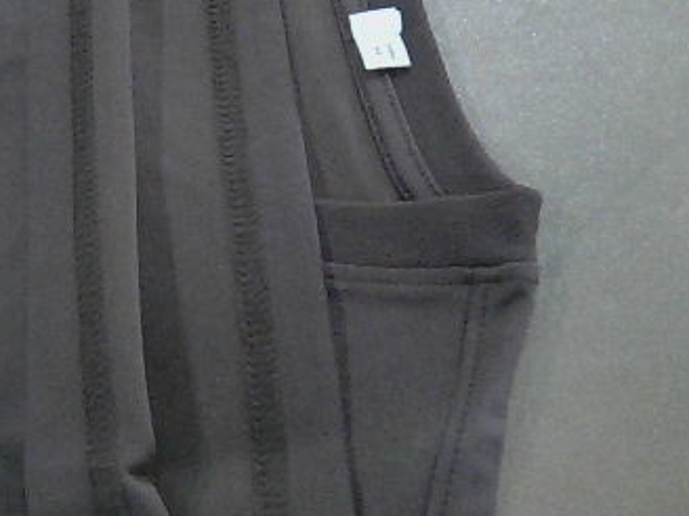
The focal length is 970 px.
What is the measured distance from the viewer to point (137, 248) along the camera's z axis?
0.234 metres

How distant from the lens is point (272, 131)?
0.247 metres

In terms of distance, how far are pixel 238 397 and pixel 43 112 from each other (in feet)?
0.312

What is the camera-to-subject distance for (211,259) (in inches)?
9.18

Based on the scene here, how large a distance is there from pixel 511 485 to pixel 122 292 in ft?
0.324

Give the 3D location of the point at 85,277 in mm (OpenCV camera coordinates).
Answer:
(-63, 5, 231)

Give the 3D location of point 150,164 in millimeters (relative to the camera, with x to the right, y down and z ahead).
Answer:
(-49, -24, 244)

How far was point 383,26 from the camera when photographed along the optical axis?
25.8cm

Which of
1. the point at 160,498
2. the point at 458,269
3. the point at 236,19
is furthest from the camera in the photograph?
the point at 236,19

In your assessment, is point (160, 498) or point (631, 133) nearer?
point (160, 498)

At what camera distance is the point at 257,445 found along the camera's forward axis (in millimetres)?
215

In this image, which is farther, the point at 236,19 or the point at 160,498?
the point at 236,19

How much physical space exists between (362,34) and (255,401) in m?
0.102

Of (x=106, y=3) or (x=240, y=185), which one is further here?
(x=106, y=3)

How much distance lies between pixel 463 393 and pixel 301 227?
0.055 m

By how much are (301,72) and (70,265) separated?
78 millimetres

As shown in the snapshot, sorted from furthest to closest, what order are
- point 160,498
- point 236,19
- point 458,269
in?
point 236,19
point 458,269
point 160,498

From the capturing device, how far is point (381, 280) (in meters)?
0.231

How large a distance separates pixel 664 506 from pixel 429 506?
4.9cm

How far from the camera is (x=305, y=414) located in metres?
0.218

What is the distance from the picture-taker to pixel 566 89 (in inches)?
9.93

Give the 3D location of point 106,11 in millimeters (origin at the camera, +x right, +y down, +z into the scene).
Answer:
(-66, -68, 263)

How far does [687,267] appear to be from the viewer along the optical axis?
23.2cm
